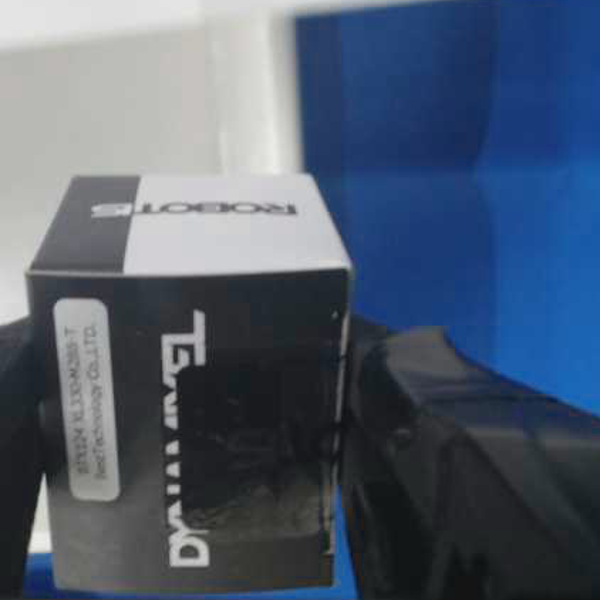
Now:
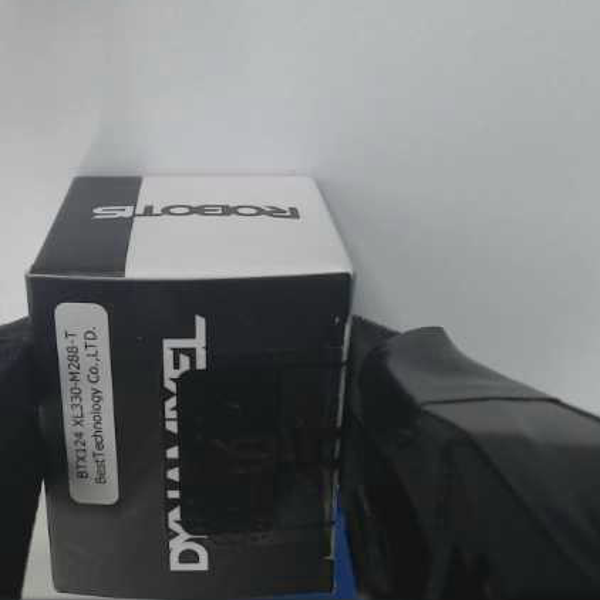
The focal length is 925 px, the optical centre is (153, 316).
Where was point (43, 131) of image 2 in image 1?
out of view
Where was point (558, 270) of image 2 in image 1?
out of view
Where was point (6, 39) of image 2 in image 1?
out of view
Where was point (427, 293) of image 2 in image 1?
out of view
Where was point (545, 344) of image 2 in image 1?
out of view
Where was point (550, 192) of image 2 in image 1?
out of view
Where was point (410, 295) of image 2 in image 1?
out of view
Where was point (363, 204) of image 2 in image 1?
out of view
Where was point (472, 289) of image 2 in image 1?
out of view
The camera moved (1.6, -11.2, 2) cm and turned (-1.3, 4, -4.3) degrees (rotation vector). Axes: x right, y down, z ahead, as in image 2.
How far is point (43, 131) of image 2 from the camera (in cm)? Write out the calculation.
Match in image 1: out of view, so can't triangulate
Depth by eye ≈ 17.7 cm
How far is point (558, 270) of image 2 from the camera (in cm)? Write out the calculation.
Match in image 1: out of view, so can't triangulate
Depth by eye ≈ 18.2 cm
